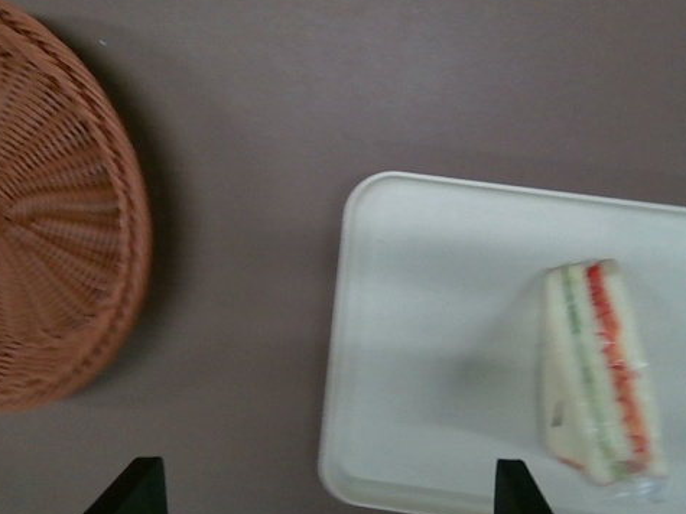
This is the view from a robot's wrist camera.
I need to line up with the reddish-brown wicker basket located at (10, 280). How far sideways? left 26.4 cm
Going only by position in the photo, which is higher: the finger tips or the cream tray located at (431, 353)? the cream tray located at (431, 353)
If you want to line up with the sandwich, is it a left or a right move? right
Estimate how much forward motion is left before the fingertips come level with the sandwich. 18.0 cm
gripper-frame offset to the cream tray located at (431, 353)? right 5.4 cm; down 4.0 cm; forward 25.3 cm
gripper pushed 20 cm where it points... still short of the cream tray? yes
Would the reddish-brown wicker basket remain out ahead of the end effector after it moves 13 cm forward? yes
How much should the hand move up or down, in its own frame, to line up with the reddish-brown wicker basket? up 1.3 cm
